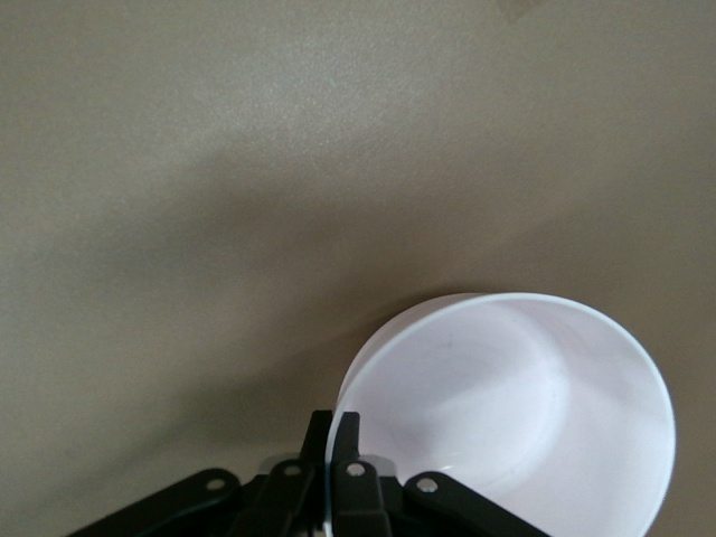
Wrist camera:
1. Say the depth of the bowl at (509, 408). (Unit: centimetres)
Roughly 17.6 cm.
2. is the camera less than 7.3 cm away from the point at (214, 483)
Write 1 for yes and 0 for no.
0
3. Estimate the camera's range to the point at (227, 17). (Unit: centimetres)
Roughly 12.8 cm.
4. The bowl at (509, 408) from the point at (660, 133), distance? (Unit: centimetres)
Roughly 11.7 cm.
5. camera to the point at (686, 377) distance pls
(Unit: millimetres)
Roughly 181 mm.
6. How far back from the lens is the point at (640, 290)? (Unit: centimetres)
Roughly 16.8 cm.
